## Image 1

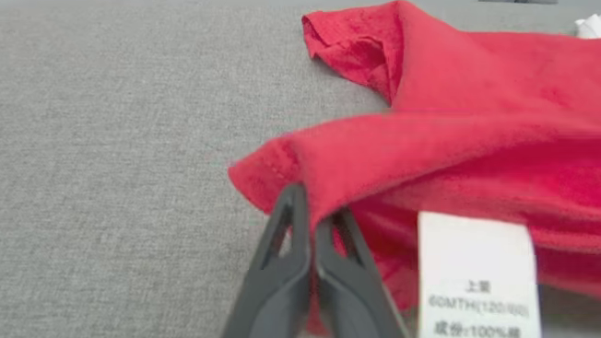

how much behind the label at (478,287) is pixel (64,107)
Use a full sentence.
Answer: The difference in camera distance, pixel (64,107) minus the label at (478,287), is 14.0 centimeters.
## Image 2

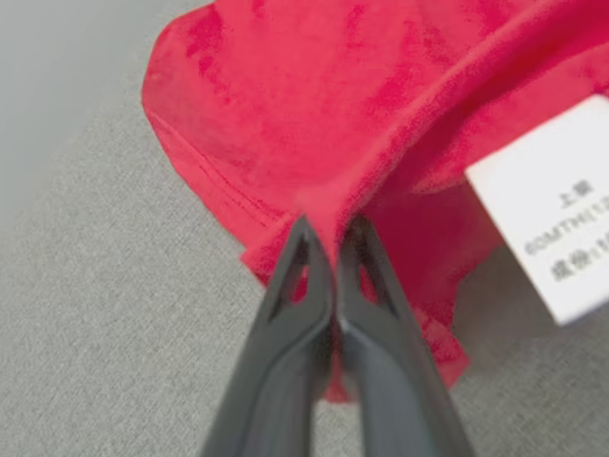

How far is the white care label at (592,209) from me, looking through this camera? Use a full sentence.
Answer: The distance between the lens and the white care label at (592,209) is 8.5 centimeters.
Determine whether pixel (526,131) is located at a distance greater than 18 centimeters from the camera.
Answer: nope
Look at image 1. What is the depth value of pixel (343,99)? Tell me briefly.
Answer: Pixel (343,99) has a depth from the camera of 23.1 centimeters.
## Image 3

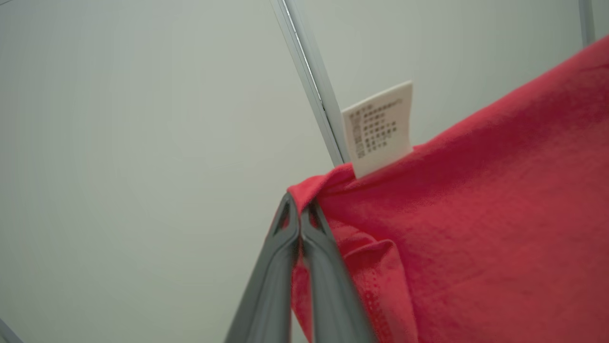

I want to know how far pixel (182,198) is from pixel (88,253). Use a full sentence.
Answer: The vector from pixel (182,198) to pixel (88,253) has a length of 25.4 centimeters.
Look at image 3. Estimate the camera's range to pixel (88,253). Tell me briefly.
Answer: Pixel (88,253) is at a depth of 53.9 centimeters.
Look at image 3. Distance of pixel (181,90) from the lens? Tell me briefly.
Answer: Pixel (181,90) has a depth from the camera of 55.2 centimeters.
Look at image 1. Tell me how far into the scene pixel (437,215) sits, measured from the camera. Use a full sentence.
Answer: The estimated depth of pixel (437,215) from the camera is 10.4 centimeters.
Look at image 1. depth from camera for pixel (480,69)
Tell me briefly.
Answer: The distance between the lens and pixel (480,69) is 19.0 centimeters.
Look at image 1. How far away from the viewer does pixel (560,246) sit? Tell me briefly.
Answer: The camera depth at pixel (560,246) is 10.6 centimeters.
